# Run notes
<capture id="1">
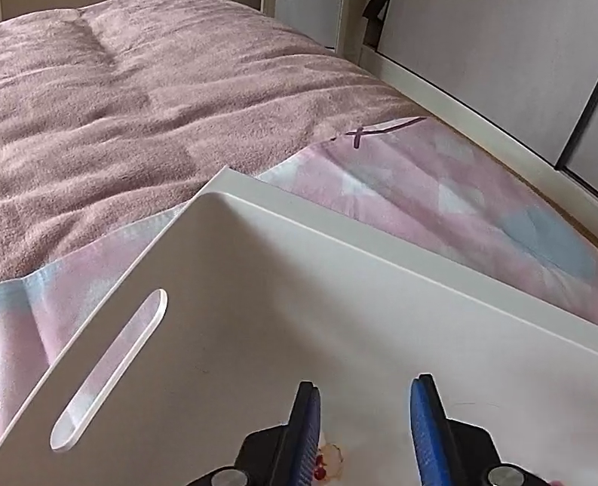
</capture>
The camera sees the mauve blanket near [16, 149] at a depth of 354 millimetres.
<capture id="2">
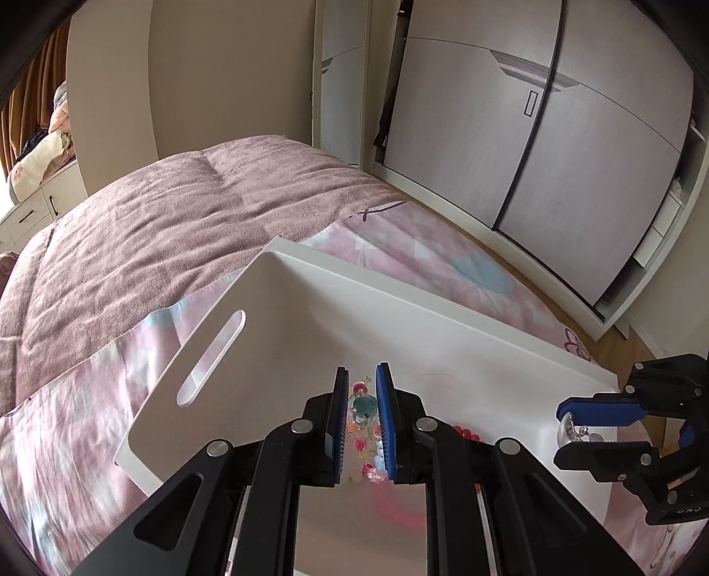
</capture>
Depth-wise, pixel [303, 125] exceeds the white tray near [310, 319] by 1039 millimetres.
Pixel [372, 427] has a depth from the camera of 114 millimetres.
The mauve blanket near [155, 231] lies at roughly 329 millimetres from the camera.
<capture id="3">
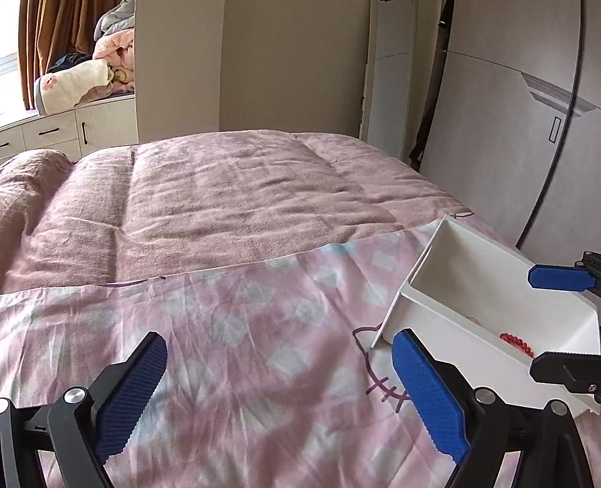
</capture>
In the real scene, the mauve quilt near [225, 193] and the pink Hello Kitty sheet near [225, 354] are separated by 351 millimetres, point to point.
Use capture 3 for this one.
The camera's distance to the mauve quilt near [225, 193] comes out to 558 millimetres.
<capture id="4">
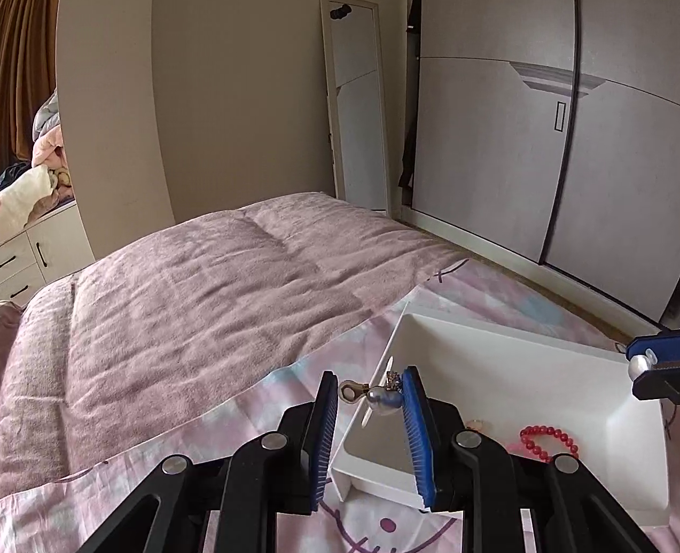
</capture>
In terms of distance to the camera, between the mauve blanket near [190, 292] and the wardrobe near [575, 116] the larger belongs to the wardrobe.
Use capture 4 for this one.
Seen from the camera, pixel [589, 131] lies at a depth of 1024 millimetres.
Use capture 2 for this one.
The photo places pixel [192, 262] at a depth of 294 millimetres.
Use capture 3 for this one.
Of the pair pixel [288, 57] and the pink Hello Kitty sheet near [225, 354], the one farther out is pixel [288, 57].
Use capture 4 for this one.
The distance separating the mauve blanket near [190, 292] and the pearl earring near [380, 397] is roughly 496 millimetres.
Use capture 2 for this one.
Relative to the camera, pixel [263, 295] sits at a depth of 190 millimetres.
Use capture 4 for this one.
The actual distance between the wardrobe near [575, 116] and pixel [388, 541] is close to 1607 millimetres.
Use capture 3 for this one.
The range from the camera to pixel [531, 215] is 1291 millimetres.
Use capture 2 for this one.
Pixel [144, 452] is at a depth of 97 millimetres.
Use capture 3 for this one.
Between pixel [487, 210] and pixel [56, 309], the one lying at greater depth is pixel [487, 210].
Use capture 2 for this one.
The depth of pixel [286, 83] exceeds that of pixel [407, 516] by 850 millimetres.
